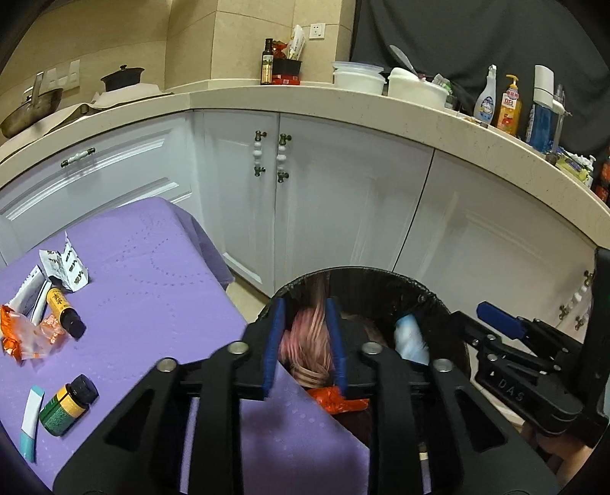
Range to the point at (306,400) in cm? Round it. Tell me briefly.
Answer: 14 centimetres, roughly.
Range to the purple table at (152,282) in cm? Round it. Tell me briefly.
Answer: 20 centimetres, roughly.
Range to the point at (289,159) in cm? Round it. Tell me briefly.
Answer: 53 centimetres, roughly.
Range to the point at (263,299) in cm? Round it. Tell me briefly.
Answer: 93 centimetres, roughly.
